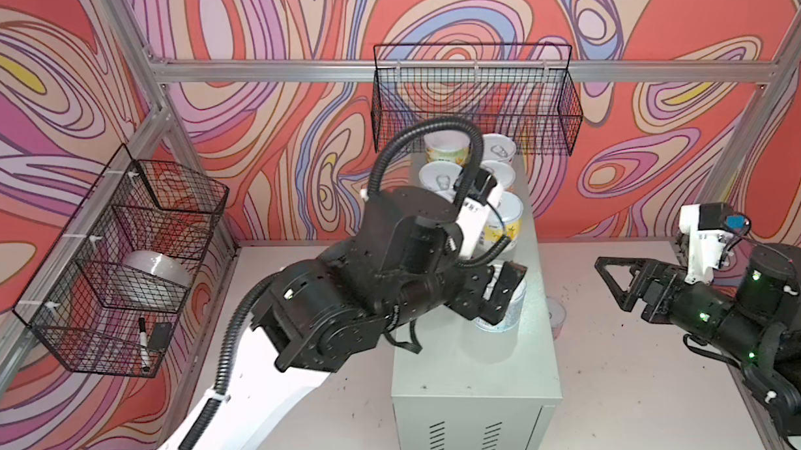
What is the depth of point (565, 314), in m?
1.024
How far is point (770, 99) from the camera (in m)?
0.956
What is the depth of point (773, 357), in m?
0.448
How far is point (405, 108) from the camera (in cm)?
101.2
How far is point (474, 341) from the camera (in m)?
0.641
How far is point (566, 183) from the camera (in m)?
1.167
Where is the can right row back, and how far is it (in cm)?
(557, 312), 102.4 cm
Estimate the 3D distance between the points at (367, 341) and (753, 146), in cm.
104.2
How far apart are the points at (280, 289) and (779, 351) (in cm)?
45.1
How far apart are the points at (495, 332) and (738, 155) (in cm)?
81.5
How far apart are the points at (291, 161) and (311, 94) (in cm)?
17.4
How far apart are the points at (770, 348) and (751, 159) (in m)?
0.780
